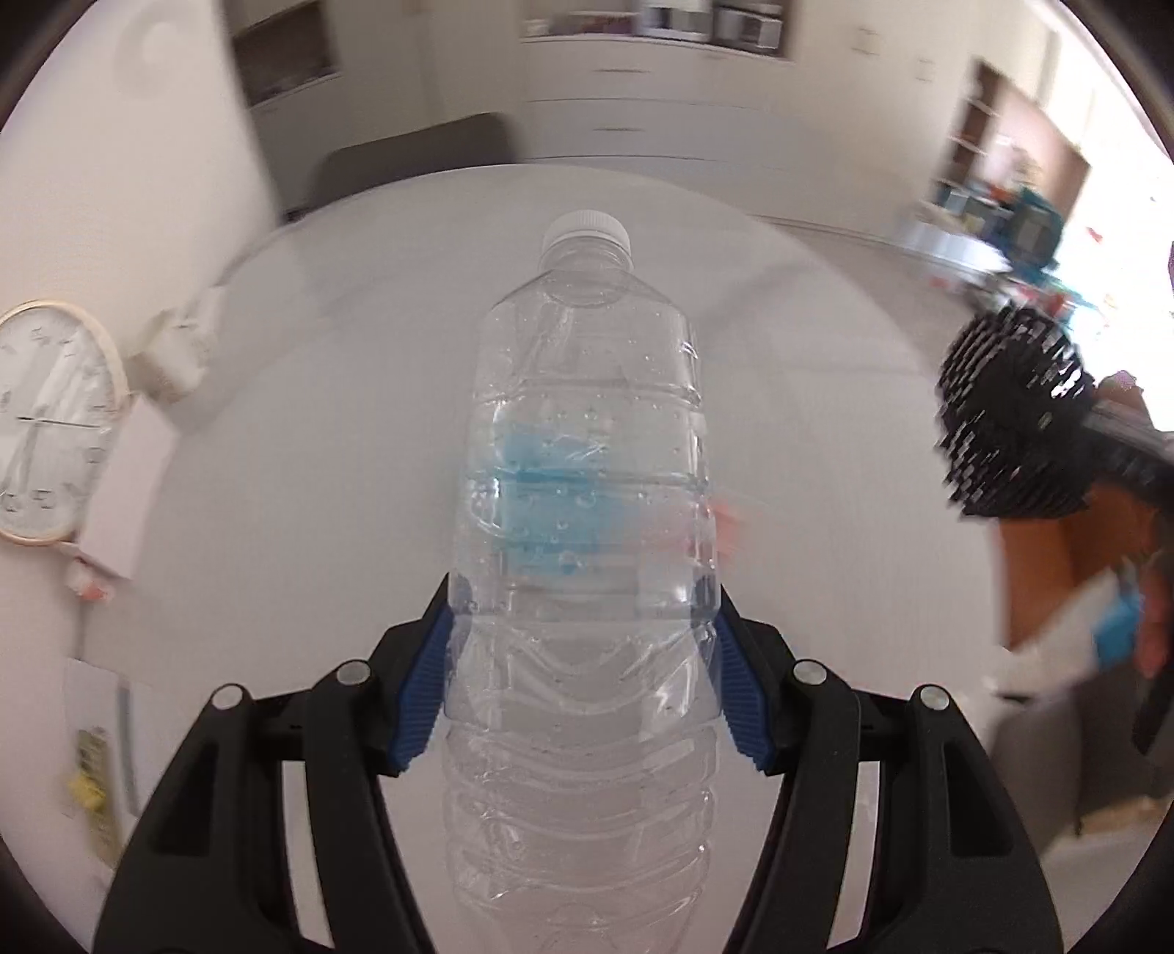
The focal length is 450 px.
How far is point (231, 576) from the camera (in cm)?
30.9
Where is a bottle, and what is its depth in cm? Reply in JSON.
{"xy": [584, 470], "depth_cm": 10.0}
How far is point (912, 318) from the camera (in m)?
1.76
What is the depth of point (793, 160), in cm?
169.3
